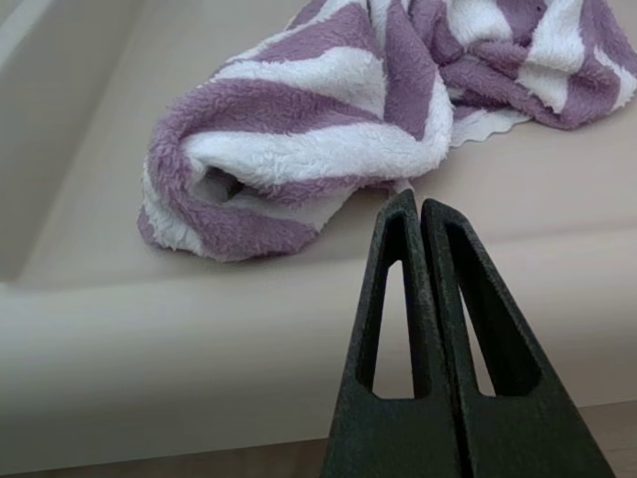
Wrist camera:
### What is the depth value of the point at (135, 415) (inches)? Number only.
8.9

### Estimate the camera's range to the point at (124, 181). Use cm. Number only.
27.7

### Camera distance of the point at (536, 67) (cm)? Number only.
25.8

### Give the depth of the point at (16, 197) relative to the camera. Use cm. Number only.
24.9

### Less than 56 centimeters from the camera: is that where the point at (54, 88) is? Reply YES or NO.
YES.

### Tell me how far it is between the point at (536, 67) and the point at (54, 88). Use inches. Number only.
8.7

